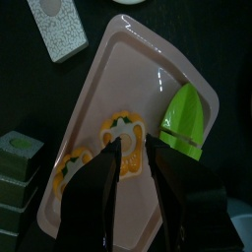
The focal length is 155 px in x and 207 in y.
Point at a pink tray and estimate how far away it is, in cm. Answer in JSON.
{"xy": [137, 79], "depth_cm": 18.3}
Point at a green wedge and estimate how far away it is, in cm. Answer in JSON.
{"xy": [184, 122], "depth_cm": 16.2}
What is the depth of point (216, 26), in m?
0.182
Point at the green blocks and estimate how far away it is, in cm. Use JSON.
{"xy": [19, 167], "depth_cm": 15.1}
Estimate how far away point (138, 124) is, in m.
0.164
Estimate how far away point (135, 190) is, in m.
0.205
